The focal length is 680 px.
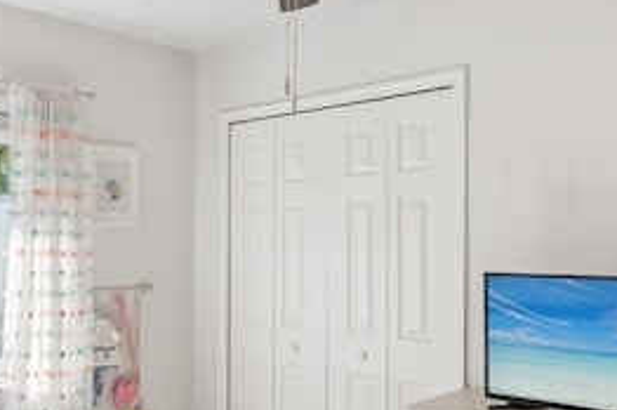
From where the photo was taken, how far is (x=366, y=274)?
3295mm

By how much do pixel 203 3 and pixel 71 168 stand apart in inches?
37.6

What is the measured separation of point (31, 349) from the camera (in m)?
2.83

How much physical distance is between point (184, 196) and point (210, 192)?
151 mm

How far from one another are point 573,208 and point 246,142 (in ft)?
5.30

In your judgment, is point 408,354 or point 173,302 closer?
point 408,354

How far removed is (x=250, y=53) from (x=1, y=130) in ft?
4.68

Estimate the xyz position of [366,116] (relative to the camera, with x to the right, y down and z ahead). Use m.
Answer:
(0.23, -0.40, 3.34)

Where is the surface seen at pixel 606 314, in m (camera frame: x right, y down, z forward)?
(0.91, 0.36, 2.42)

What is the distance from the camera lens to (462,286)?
9.91 feet

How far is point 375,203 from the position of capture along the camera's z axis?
129 inches

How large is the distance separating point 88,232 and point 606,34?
2211mm

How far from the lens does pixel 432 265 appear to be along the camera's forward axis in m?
3.13

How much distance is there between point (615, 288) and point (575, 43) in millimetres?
984

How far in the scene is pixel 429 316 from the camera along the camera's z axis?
311 cm

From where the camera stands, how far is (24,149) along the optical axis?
9.43ft

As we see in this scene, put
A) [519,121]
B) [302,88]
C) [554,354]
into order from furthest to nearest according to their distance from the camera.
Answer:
[302,88] > [519,121] > [554,354]

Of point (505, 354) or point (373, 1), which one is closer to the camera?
point (505, 354)

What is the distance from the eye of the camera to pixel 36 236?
2.87 m

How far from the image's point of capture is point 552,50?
2931 mm

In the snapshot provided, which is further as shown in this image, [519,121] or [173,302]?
[173,302]

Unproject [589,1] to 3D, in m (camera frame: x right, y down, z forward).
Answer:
(0.98, -0.73, 2.87)

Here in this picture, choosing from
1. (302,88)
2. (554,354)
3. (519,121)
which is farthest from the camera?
(302,88)
